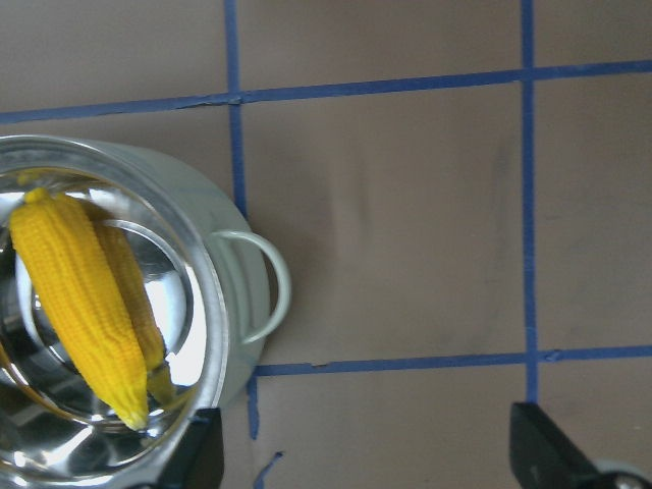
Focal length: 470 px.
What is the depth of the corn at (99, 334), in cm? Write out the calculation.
True size ≈ 18.7 cm
Opposite edges: (31, 191), (144, 427)
Size in the image = √((144 − 31)² + (427 − 191)²) = 262 px
Depth = focal length × true size ÷ size in the image = 470 × 18.7 ÷ 262 = 33.5 cm
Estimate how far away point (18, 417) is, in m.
0.355
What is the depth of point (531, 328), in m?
0.401
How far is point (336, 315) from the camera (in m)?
0.408
